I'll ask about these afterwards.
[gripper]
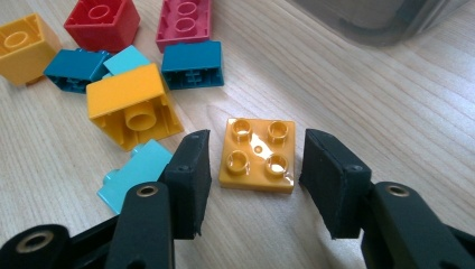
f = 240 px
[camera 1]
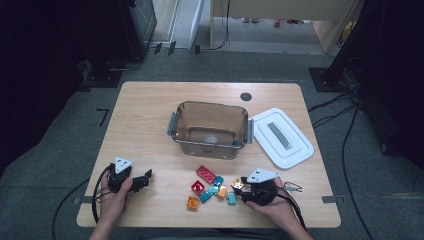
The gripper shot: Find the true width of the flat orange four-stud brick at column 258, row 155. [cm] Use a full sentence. The true width of the flat orange four-stud brick at column 258, row 155 is 3.0 centimetres.
